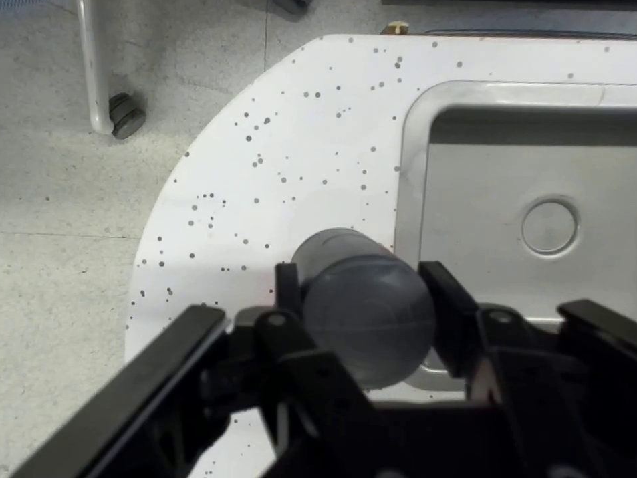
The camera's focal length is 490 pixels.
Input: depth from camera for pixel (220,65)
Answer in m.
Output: Roughly 0.798 m.
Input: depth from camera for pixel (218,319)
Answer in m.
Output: Roughly 0.121 m.
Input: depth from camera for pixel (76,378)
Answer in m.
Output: Roughly 0.881 m.
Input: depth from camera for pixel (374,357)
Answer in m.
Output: Roughly 0.148 m.
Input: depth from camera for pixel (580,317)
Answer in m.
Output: Roughly 0.129 m.
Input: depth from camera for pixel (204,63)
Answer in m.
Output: Roughly 0.796 m.
